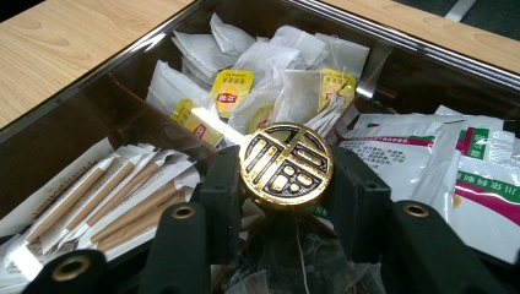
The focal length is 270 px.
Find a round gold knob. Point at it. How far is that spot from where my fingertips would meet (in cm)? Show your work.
Where the fingertips would meet: at (280, 162), depth ≈ 11.2 cm
Round gold knob: at (286, 161), depth ≈ 9.0 cm
Forward = object depth - fingertip depth = 9.0 - 11.2 = -2.2 cm
Right of the fingertips ≈ 0.0 cm
Down from the fingertips ≈ -0.2 cm
Distance = √(forward² + right² + down²) = √((-2.2)² + 0.0² + (-0.2)²) = 2.2 cm
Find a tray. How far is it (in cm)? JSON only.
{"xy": [74, 131], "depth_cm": 15.2}
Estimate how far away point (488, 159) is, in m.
0.132
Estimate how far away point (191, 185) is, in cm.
13.3
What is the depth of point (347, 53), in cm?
17.8
